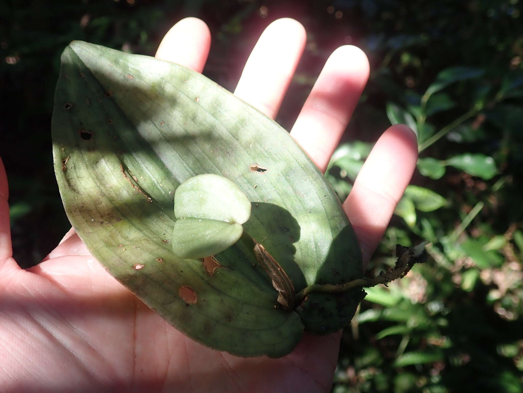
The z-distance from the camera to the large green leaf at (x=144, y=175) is 0.18 meters.
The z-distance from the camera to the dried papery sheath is 0.16 meters.
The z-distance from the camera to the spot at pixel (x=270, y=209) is 0.18 meters.
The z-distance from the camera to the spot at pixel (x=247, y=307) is 0.16 meters.
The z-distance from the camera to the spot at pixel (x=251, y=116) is 0.19 meters.
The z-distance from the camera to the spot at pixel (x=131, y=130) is 0.18 meters.
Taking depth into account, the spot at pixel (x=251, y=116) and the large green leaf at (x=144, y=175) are 0.04 meters apart.
